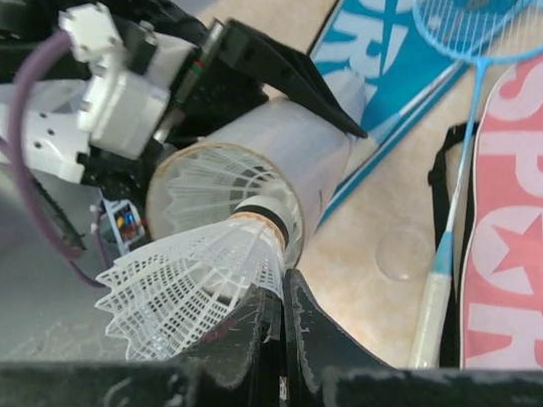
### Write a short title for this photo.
Robot handling badminton gear

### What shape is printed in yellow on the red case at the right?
The star is red, not yellow.

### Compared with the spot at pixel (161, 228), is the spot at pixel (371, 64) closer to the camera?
nope

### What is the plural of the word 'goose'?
The plural of 'goose' is 'geese'.

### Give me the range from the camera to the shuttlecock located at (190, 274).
0.135m or so.

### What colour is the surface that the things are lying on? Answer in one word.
Beige

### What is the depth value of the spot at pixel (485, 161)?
Roughly 0.462m.

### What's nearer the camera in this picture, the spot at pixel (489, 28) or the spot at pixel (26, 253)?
The spot at pixel (489, 28) is nearer.

